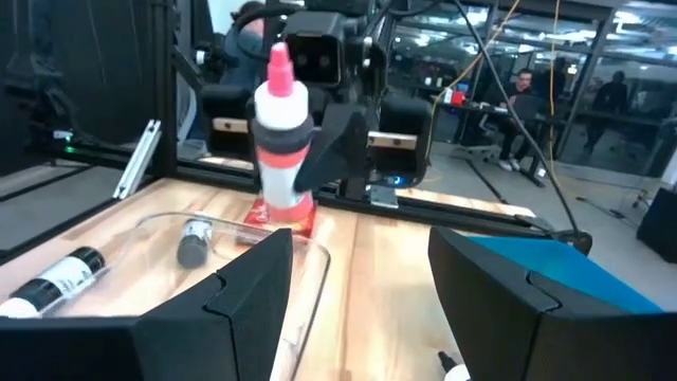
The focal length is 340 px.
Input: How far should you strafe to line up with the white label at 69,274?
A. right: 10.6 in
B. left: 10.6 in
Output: B.
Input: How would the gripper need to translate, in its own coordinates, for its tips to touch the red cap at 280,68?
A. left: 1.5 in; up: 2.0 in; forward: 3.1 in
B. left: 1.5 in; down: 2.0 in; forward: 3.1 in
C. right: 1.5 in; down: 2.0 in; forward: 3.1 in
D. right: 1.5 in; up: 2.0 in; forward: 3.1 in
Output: A.
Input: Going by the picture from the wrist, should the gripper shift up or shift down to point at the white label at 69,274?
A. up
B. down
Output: B.
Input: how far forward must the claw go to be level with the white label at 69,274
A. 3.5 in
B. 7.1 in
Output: B.
